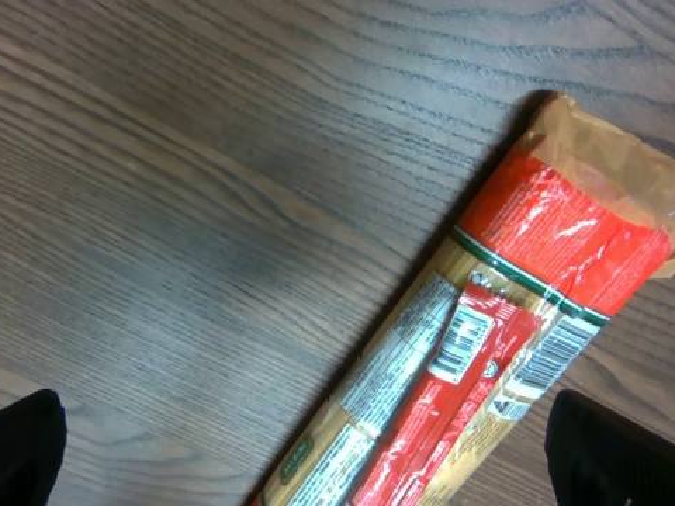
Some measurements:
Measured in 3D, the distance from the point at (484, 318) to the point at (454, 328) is 13mm.
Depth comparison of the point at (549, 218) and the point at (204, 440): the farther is the point at (204, 440).
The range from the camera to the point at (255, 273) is 222mm.
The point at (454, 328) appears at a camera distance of 196mm.
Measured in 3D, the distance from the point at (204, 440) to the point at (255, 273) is 109mm.
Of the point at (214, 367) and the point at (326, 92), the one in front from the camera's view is the point at (326, 92).
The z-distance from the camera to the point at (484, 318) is 195mm.
